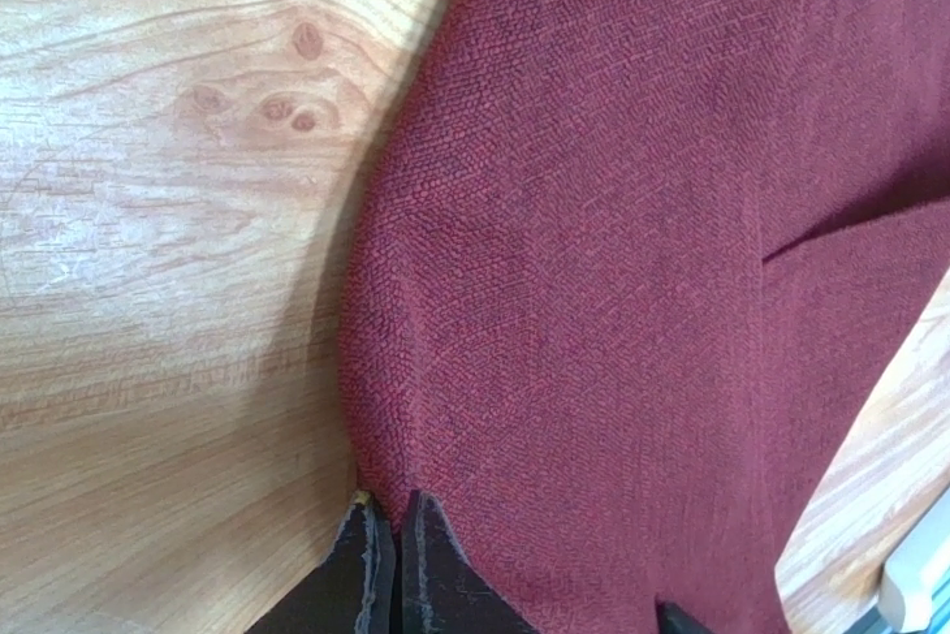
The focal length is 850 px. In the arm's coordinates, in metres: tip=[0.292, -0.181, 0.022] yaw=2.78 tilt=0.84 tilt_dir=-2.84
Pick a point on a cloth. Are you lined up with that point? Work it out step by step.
Cloth: at (694, 173)
Going straight down, the gripper lands at: (340, 478)
Error right in the image ≈ 0.099 m
Error up in the image ≈ 0.050 m
Image right, in the arm's axes = (cos(yaw), sin(yaw)) = (cos(2.78), sin(2.78)) = (-0.935, 0.354)
Image up, in the arm's axes = (-sin(yaw), cos(yaw)) = (-0.354, -0.935)
Move = error right × image right + error up × image up = 0.099 × (-0.935, 0.354) + 0.050 × (-0.354, -0.935) = (-0.110, -0.012) m
Goal = tip + move = (0.292, -0.181) + (-0.110, -0.012) = (0.182, -0.193) m
Distance to move = √((-0.110)² + (-0.012)²) = 0.111 m
Lined up (within 0.02 m)? 0.111 ≥ 0.02, so no
